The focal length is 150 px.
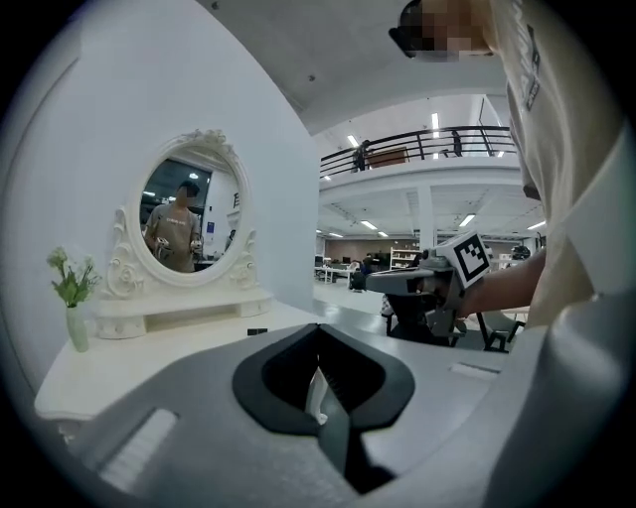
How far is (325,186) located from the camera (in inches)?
143.17

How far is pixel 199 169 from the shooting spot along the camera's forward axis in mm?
538

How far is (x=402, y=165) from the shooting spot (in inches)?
98.49

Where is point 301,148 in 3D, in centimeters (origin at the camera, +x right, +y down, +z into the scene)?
(-13.1, -85.4, 109.1)

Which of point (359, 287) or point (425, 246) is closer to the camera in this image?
point (425, 246)

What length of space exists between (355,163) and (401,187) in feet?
5.027

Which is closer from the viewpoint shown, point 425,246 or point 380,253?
point 425,246

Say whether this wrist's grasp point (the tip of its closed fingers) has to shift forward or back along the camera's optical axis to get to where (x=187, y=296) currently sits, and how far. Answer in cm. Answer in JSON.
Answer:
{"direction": "forward", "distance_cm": 39.7}

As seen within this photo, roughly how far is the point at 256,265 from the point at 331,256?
16.807 feet

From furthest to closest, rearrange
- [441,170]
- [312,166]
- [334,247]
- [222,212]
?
[334,247] → [441,170] → [312,166] → [222,212]

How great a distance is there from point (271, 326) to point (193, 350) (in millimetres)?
308

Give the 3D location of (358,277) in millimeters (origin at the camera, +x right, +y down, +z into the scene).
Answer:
(1644, 1042, 5889)

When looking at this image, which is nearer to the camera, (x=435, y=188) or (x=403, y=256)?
(x=435, y=188)

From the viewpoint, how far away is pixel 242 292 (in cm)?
71.0

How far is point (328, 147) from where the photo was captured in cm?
464.8

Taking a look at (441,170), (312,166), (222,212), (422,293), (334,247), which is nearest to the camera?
(422,293)

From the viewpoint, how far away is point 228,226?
0.687m

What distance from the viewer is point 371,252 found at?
19.447ft

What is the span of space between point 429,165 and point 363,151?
1.780 m

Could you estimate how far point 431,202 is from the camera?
2.211 m

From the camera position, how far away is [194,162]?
20.10 inches

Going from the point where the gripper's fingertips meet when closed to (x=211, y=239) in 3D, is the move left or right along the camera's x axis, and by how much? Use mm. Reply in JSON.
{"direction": "left", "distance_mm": 511}

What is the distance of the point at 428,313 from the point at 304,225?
1058 millimetres

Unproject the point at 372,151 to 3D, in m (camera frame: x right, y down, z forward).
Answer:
(1.357, -2.500, 3.200)

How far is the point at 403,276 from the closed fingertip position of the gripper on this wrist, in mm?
145

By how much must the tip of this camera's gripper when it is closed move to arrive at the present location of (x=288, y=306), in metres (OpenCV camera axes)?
(-0.177, 0.267, 0.732)

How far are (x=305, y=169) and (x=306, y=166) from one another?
3.9cm
